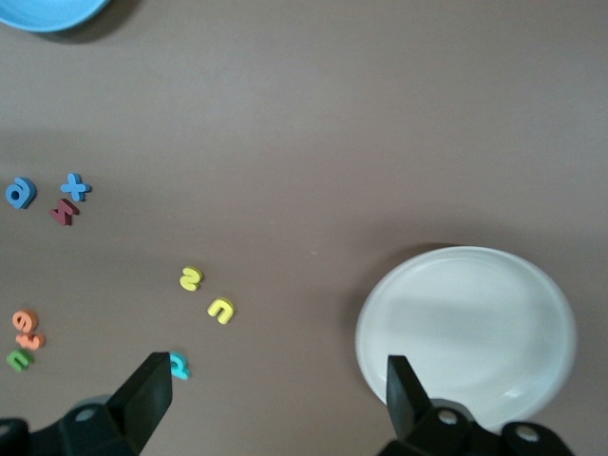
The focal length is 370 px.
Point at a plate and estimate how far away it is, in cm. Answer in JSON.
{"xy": [480, 322], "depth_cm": 36.5}
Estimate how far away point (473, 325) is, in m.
0.366
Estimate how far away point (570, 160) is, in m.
0.329
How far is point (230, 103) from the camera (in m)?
0.361
